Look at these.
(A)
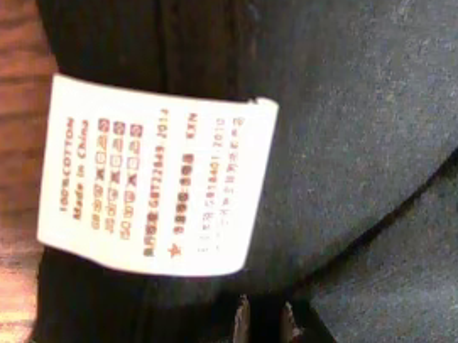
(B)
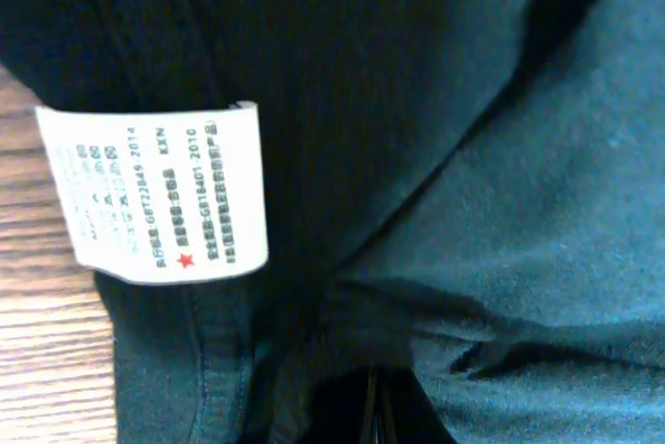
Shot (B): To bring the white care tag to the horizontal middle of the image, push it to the right.
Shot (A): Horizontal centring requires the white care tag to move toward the right.
